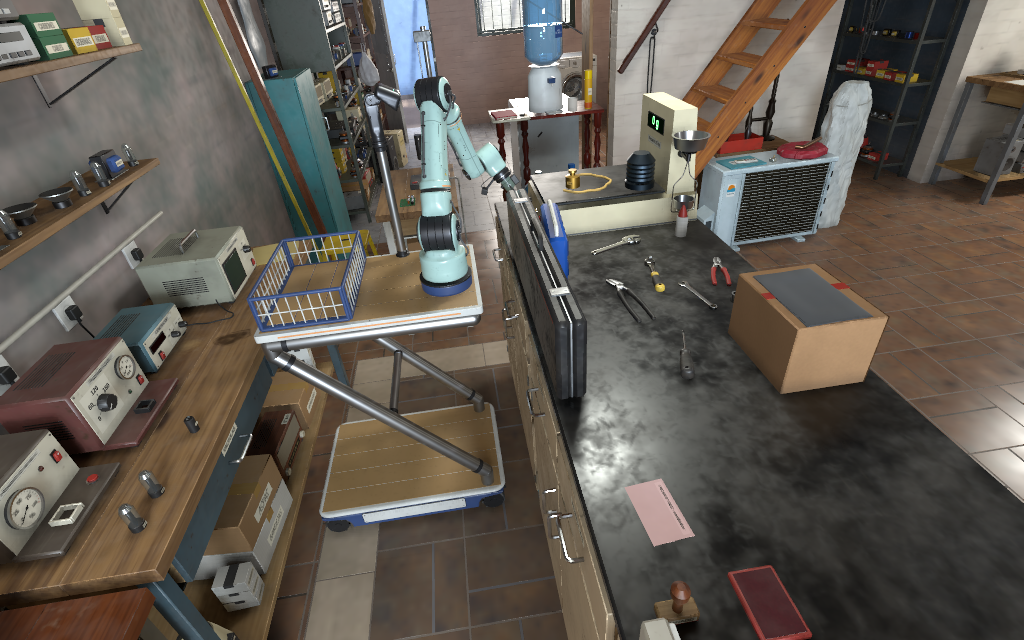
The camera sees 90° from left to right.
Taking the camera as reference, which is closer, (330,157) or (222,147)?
(222,147)

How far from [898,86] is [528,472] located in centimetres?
508.5

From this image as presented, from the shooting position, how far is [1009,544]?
0.838 metres

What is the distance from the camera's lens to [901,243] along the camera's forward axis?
372.2 centimetres

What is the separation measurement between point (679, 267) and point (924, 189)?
4276mm

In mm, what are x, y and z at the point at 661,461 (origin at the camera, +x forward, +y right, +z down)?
(1030, 300, 284)

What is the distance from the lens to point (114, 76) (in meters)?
1.994

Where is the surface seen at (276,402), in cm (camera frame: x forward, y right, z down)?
(222.6, -102.0, 35.7)

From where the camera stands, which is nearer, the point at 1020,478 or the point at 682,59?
the point at 1020,478

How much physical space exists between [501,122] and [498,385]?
7.269ft

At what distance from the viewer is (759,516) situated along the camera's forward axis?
913mm

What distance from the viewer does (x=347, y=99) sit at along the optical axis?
14.908 ft

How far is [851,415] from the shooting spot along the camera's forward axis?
1.094m

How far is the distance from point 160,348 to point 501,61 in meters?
7.015

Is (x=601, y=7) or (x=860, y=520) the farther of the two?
(x=601, y=7)

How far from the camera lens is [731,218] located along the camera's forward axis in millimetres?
3686

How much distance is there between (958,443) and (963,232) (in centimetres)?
242.1

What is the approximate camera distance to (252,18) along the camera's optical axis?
11.314ft

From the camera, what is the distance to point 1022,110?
3.769 metres

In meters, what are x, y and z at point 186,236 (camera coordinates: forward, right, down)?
(1.885, -1.194, -0.306)

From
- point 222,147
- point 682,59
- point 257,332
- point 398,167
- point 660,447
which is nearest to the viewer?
point 660,447

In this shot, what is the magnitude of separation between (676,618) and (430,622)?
1.264 m

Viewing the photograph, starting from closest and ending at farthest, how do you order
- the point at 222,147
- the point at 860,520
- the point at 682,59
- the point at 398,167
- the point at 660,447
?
the point at 860,520 < the point at 660,447 < the point at 222,147 < the point at 682,59 < the point at 398,167
